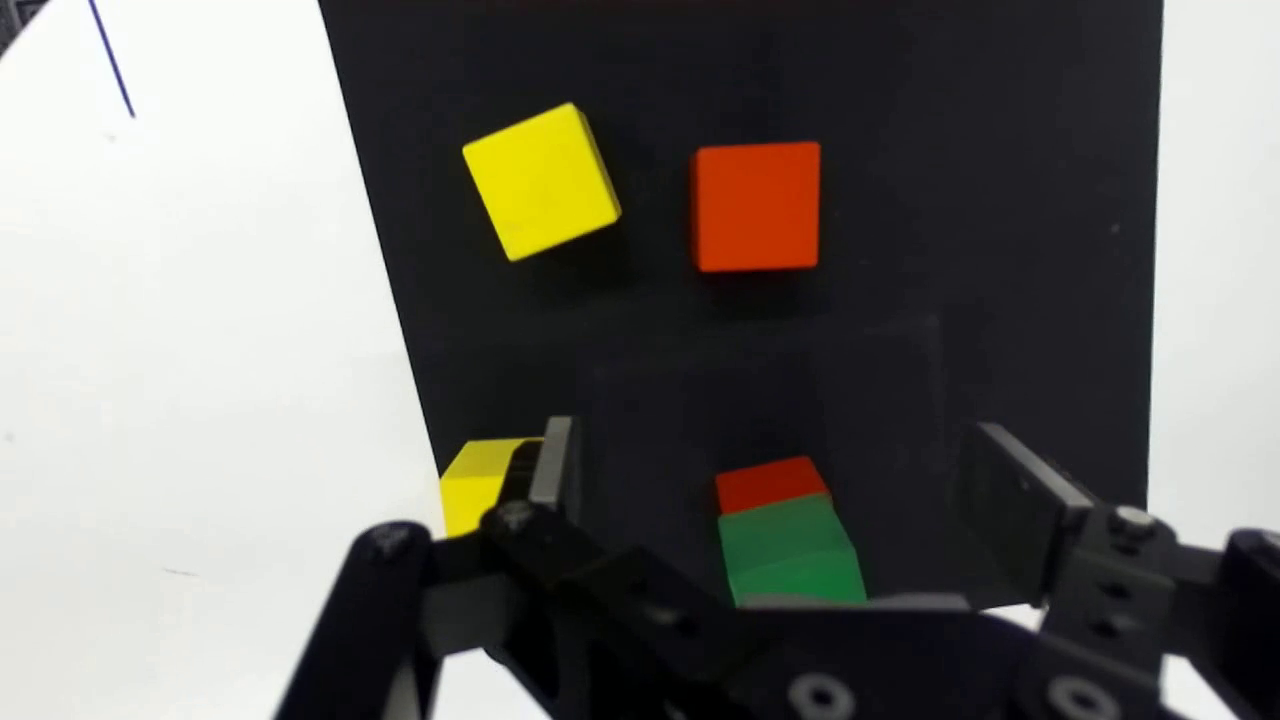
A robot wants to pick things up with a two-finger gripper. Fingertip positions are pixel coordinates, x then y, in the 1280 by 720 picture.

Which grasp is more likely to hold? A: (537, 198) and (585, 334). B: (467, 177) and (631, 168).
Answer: B

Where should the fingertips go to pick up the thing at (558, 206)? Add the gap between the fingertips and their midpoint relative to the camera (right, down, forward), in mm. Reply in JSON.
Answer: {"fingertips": [[479, 211], [627, 153]], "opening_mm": 71, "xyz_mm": [-39, -80, 325]}

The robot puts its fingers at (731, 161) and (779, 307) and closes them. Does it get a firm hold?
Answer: No

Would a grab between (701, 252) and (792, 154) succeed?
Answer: No

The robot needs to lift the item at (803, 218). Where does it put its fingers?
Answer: [[670, 208], [828, 203]]

